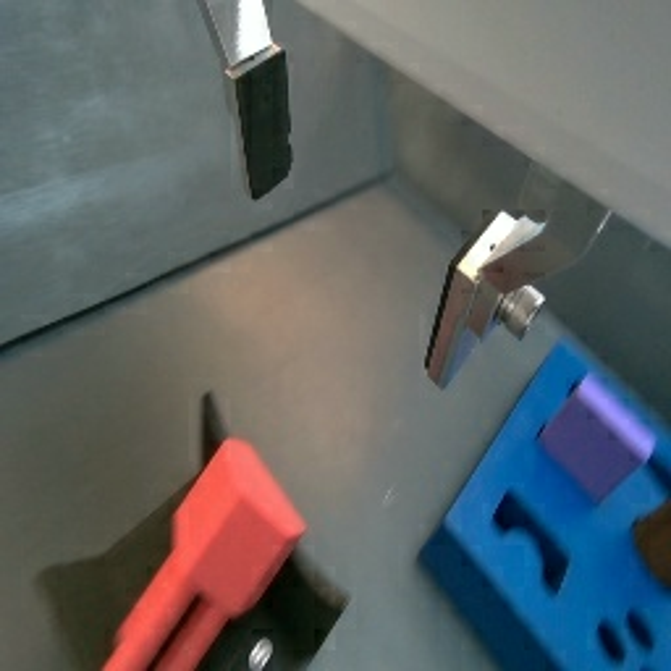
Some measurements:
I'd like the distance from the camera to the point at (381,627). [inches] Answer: From the lens, the point at (381,627) is about 10.7 inches away.
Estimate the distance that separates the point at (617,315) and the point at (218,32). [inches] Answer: distance from the point at (617,315) to the point at (218,32) is roughly 19.3 inches
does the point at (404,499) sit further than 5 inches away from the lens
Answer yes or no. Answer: Yes.
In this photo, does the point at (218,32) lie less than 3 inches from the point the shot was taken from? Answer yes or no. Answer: No.
